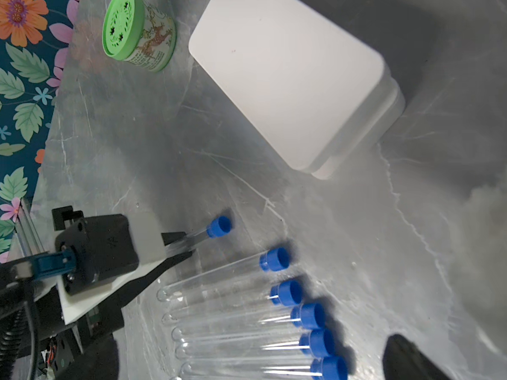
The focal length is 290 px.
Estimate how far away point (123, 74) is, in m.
0.394
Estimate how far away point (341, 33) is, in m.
0.145
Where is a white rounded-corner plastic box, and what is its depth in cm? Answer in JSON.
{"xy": [304, 80], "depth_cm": 15.5}
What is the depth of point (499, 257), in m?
0.140
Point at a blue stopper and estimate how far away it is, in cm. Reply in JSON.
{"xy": [273, 261], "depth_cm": 20.8}
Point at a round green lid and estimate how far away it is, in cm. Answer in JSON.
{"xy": [122, 30], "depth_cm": 29.7}
